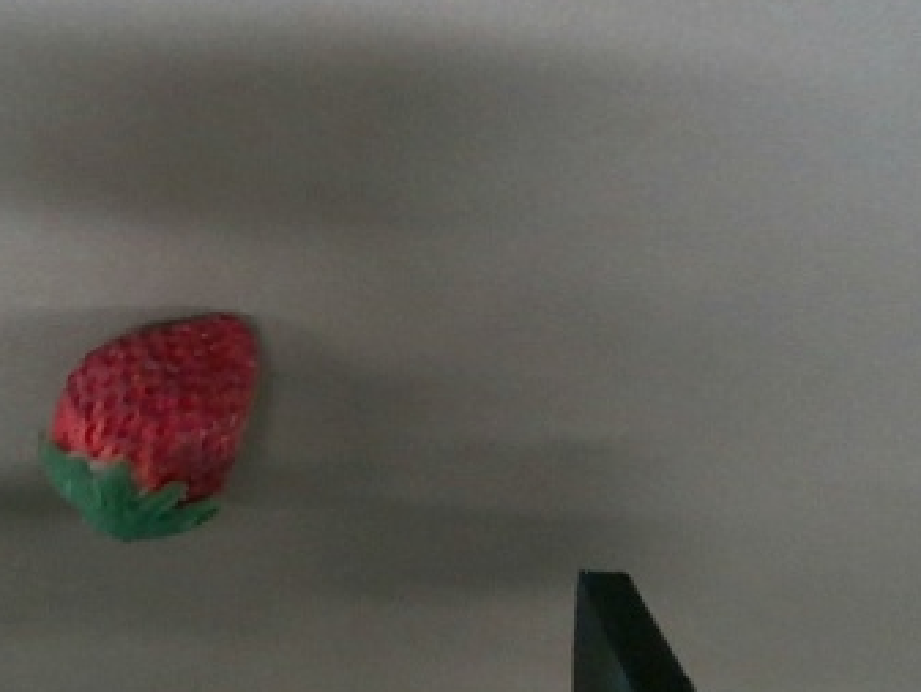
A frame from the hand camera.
State whether the strawberry appears left or right of the gripper.
left
So how far away from us is the strawberry in this picture? A rough figure will do.
about 0.17 m
